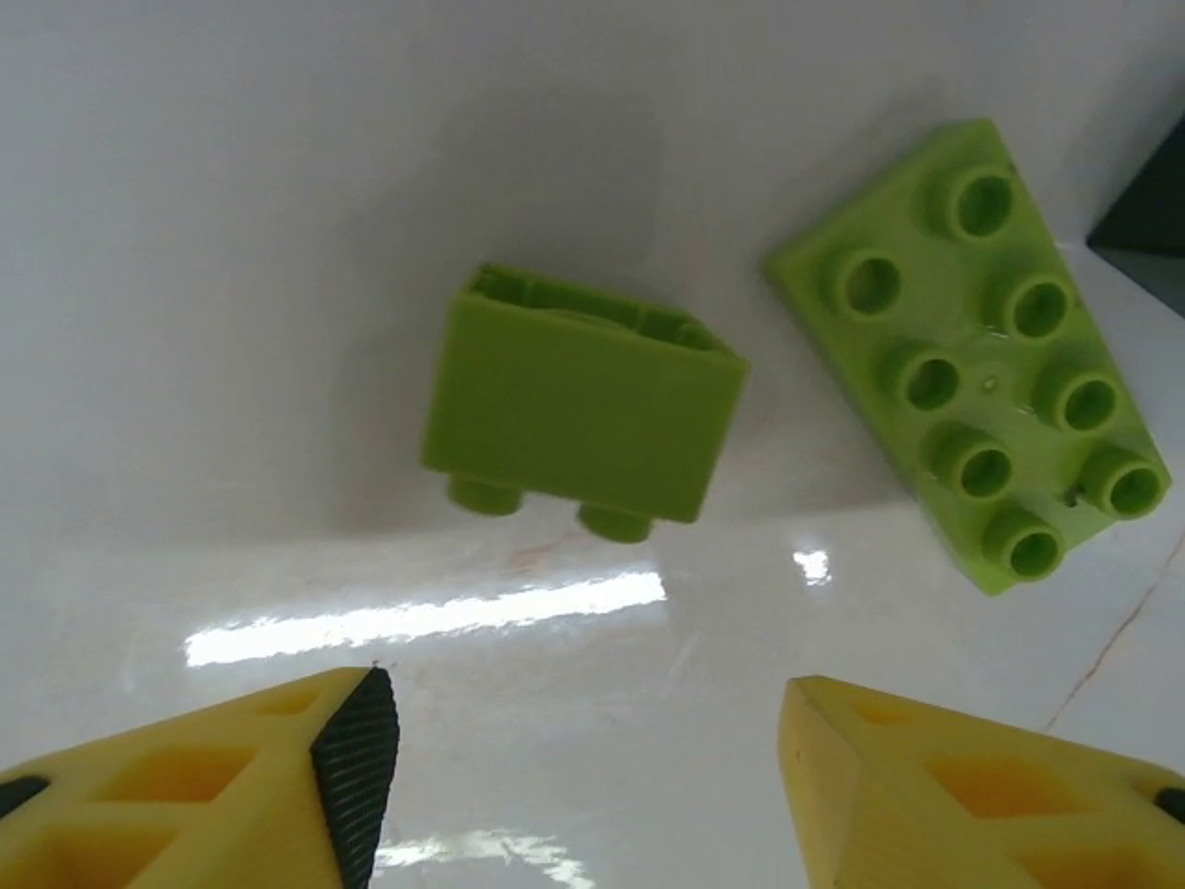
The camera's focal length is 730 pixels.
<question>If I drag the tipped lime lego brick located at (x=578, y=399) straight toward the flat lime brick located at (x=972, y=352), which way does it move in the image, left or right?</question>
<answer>Right.</answer>
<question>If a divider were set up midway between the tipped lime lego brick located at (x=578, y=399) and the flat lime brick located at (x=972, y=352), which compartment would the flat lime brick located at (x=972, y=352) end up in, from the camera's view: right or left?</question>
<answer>Right.</answer>
